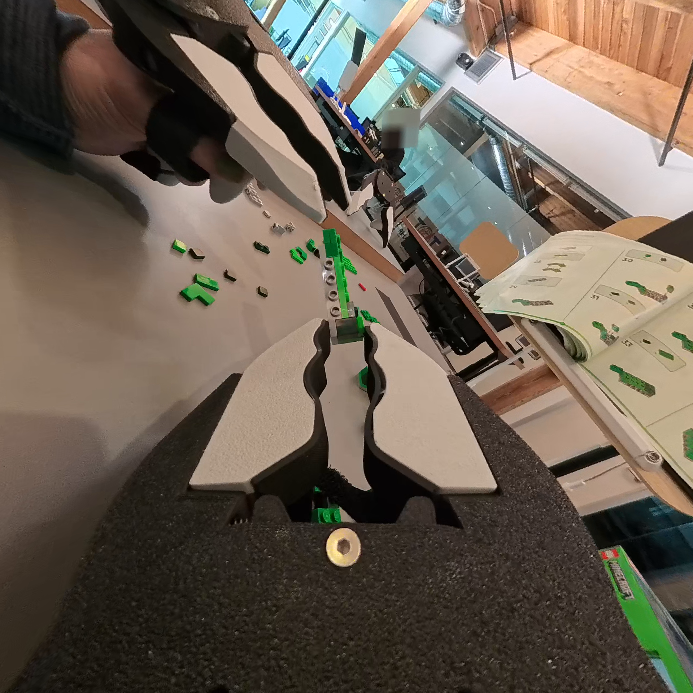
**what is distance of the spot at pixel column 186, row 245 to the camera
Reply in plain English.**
From where the picture was taken, the spot at pixel column 186, row 245 is about 8.3 in away.

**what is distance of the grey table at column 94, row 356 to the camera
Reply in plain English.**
From where the picture was taken, the grey table at column 94, row 356 is about 4.9 in away.

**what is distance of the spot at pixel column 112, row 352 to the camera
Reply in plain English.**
From where the picture was taken, the spot at pixel column 112, row 352 is about 5.1 in away.

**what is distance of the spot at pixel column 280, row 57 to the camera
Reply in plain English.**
From where the picture was taken, the spot at pixel column 280, row 57 is about 6.8 in away.

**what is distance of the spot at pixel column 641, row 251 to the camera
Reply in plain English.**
From where the picture was taken, the spot at pixel column 641, row 251 is about 14.6 in away.

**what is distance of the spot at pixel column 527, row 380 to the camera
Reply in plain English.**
From where the picture was taken, the spot at pixel column 527, row 380 is about 87.0 in away.

